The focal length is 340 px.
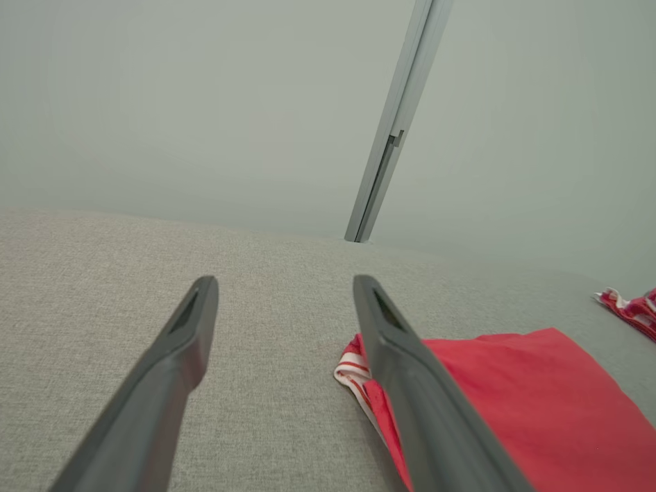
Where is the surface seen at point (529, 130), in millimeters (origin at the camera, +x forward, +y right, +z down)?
(797, 444, -255)

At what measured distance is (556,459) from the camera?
0.20 metres

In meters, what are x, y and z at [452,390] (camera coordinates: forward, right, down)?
(0.068, 0.024, 0.028)

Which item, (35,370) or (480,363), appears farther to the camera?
(480,363)

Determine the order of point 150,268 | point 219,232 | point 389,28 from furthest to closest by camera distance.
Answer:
point 389,28
point 219,232
point 150,268

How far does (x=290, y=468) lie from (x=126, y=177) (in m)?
0.67

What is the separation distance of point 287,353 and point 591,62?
896 millimetres

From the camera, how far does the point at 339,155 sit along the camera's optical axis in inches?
28.99

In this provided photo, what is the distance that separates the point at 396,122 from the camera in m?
0.74

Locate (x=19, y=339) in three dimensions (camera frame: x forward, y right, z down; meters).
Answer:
(0.203, -0.208, 0.063)

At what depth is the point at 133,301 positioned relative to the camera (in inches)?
10.34

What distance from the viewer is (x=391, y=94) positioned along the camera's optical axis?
27.70 inches

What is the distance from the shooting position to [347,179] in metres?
0.77

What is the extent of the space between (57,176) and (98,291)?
0.53 m

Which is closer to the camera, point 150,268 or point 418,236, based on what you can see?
point 150,268

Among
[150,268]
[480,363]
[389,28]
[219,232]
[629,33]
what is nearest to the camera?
[480,363]

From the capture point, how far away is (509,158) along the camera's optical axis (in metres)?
0.82

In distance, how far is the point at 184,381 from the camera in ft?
0.24

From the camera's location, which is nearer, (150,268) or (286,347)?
(286,347)

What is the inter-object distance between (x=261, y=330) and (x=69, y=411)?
0.14 m

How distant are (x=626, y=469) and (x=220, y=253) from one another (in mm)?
362

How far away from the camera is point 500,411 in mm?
217

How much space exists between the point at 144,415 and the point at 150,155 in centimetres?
70.3
